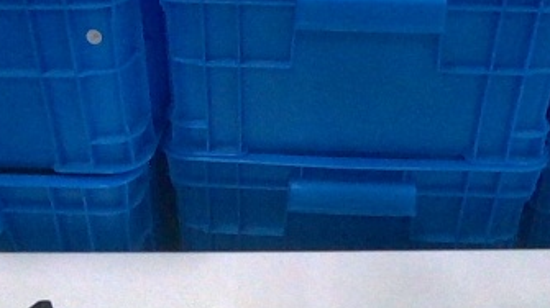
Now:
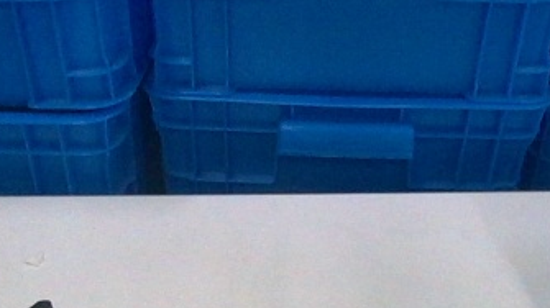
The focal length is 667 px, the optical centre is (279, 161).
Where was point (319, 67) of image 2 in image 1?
[327, 131]
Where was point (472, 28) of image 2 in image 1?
[471, 97]
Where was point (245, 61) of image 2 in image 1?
[257, 125]
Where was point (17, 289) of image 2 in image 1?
out of view
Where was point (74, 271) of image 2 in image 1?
out of view
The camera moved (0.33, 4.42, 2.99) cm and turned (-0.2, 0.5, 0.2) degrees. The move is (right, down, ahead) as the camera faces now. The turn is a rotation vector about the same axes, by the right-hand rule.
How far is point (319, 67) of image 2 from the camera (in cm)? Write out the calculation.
Match in image 1: (327, 131)
Lens distortion: small
Corrected for the turn = (327, 131) rotated by (0.2, -0.5, -0.2) degrees = (321, 129)
Shift in y = 129 − 67 = 62 px
Pixels from centre = 129 − 161 = -32 px
Depth = (focal length × move down − pixels from centre × move ahead) / shift = (667 × 4.42 − (-32) × 2.99) / 62 = (2948.14 − (-95.68)) / 62 = 3043.82 / 62 = 49.1 cm
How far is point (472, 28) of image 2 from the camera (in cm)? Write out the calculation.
Match in image 1: (471, 97)
Lens distortion: small
Corrected for the turn = (471, 97) rotated by (0.2, -0.5, -0.2) degrees = (465, 94)
Shift in y = 94 − 28 = 66 px
Pixels from centre = 94 − 161 = -67 px
Depth = (focal length × move down − pixels from centre × move ahead) / shift = (667 × 4.42 − (-67) × 2.99) / 66 = (2948.14 − (-200.33)) / 66 = 3148.47 / 66 = 47.7 cm
